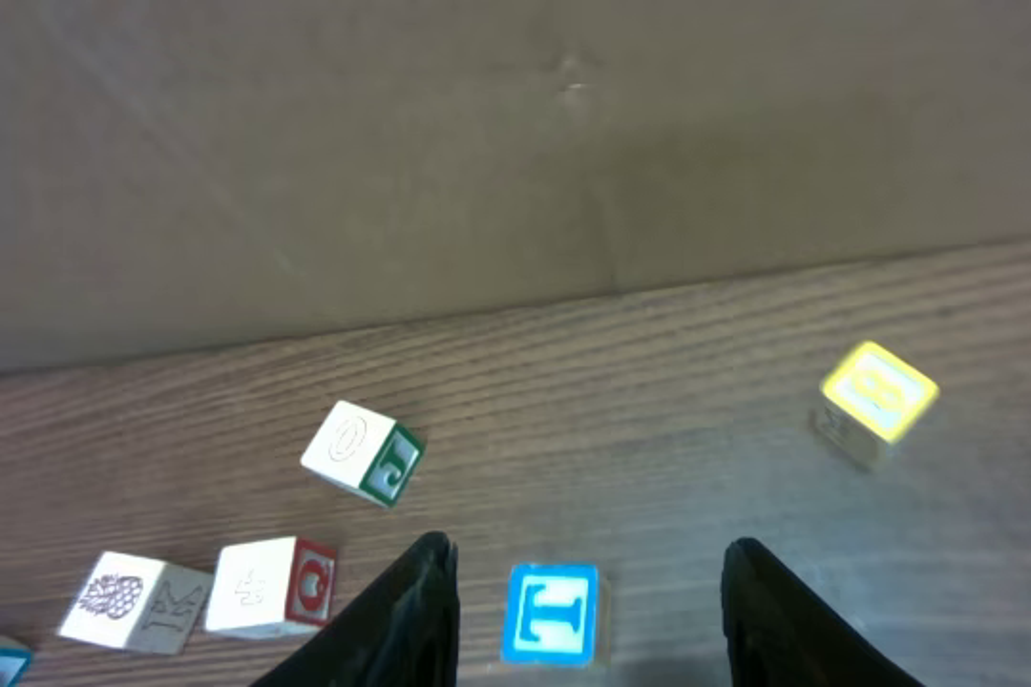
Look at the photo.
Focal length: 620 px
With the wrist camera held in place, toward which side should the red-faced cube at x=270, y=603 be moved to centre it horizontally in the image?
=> right
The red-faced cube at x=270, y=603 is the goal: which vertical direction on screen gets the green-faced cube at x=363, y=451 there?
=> down
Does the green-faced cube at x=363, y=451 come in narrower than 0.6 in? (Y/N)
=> N.
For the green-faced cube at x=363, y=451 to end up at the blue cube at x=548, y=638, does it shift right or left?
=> right
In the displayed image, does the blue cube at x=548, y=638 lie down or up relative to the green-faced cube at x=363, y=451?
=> down
